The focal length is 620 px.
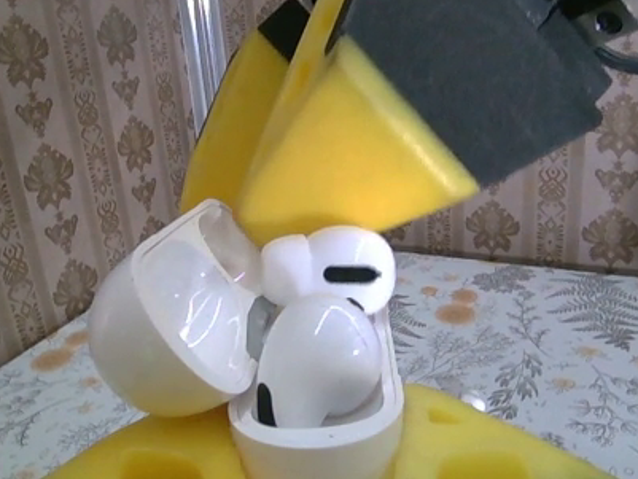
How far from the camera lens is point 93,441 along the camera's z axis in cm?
50.8

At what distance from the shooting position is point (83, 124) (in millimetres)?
705

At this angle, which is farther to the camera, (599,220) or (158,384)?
(599,220)

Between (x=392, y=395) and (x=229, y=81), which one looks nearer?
(x=392, y=395)

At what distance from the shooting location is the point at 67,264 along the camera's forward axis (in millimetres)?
707

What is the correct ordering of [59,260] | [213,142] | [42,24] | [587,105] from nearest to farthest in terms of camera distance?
[587,105], [213,142], [42,24], [59,260]

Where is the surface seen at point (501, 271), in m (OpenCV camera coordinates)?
(0.213, 0.036, 0.727)

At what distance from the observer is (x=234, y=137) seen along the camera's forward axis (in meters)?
0.161

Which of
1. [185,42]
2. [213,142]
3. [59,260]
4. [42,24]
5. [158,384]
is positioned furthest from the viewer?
[185,42]

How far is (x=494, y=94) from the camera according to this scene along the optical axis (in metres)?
0.106

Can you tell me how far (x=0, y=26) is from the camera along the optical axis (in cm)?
59.3

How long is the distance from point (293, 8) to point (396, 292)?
21.89 inches

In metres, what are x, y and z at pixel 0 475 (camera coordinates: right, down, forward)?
(-0.243, 0.179, 0.480)

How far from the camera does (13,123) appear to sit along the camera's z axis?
622mm

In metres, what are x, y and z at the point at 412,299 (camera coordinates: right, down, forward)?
(0.102, 0.065, 0.683)

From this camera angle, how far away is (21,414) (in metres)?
0.547

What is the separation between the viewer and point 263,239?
110mm

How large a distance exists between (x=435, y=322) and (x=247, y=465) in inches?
22.76

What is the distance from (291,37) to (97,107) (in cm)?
61.8

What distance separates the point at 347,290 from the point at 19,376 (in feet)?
1.983

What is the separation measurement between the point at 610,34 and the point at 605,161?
2.069 feet

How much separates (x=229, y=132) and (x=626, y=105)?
2.103 ft

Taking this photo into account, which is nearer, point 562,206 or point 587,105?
point 587,105
